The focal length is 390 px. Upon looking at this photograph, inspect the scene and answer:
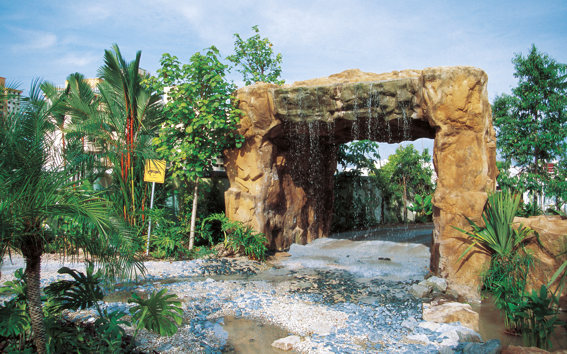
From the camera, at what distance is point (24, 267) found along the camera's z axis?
280 inches

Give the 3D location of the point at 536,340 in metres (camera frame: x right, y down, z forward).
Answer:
(2.28, 1.48, 3.54)

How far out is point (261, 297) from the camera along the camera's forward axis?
5281mm

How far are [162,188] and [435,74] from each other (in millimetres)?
5843

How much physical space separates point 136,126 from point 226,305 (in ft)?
15.4

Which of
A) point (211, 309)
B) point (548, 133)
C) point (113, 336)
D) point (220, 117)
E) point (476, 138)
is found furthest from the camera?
point (548, 133)

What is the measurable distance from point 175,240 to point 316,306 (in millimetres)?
3713

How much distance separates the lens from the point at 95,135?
603 centimetres

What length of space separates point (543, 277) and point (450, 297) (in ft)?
3.93

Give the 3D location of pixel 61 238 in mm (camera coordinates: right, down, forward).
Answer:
(-1549, 428, 2701)

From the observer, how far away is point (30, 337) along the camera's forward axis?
2.91 metres

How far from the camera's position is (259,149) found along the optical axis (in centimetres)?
803

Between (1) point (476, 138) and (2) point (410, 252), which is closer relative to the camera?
(1) point (476, 138)

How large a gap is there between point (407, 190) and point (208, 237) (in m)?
9.11

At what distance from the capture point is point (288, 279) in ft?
21.0

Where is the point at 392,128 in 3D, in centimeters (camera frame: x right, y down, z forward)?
(222, -98, 792)

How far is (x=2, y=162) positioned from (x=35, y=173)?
253mm

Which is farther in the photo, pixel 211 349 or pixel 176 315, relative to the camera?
pixel 211 349

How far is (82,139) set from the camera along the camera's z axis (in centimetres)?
383

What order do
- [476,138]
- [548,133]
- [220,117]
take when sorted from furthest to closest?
[548,133] → [220,117] → [476,138]

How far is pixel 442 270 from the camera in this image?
602cm

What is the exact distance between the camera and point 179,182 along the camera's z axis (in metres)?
8.86

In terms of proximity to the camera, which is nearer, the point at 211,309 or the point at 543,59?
the point at 211,309
